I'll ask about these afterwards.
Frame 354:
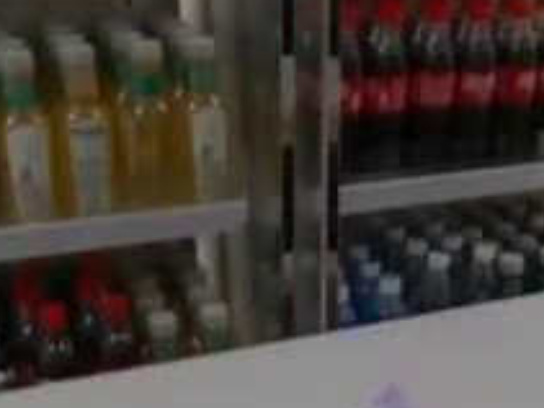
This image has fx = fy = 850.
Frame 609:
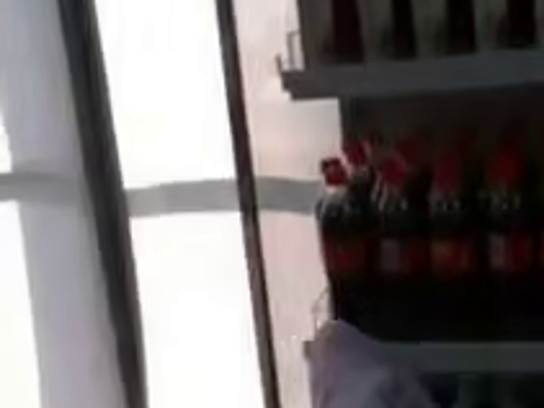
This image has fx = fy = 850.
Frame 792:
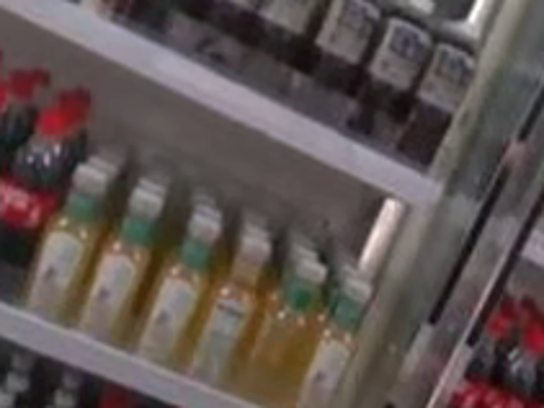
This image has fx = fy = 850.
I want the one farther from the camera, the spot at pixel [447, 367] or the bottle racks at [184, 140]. the bottle racks at [184, 140]
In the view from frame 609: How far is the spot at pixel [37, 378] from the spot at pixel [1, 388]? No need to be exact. about 118 millimetres
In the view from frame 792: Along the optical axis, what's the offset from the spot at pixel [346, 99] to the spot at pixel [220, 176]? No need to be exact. about 275 millimetres
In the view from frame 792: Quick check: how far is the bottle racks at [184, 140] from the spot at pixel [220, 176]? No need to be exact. about 79 millimetres
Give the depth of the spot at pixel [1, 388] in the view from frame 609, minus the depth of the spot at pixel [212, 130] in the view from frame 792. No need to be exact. 785 millimetres
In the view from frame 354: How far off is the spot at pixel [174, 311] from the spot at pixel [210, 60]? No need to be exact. about 343 millimetres
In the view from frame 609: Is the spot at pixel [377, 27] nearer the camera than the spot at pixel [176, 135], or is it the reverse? the spot at pixel [377, 27]
